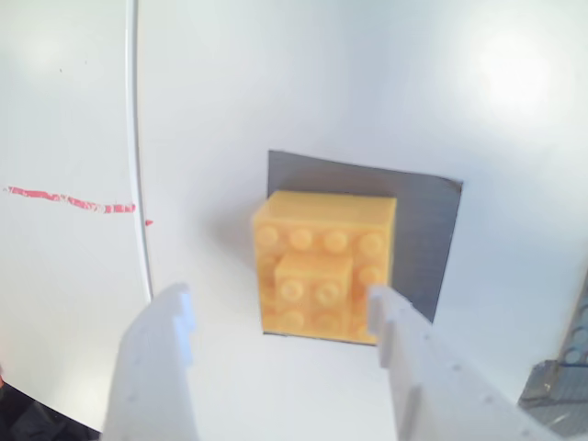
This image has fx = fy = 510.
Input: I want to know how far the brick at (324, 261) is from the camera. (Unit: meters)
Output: approx. 0.12m
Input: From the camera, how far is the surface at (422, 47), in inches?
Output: approx. 4in
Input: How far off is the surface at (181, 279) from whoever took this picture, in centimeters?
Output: approx. 15cm
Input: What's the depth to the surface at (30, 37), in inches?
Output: approx. 5in
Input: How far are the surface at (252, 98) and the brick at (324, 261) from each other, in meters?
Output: approx. 0.05m
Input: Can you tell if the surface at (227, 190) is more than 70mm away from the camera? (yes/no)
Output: yes
